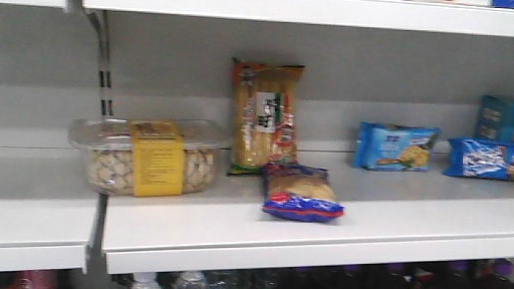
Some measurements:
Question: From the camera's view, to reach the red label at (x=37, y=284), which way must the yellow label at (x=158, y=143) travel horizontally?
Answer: left

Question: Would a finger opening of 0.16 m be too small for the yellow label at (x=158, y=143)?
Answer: No.

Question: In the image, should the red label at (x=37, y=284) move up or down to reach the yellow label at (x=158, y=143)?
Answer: up

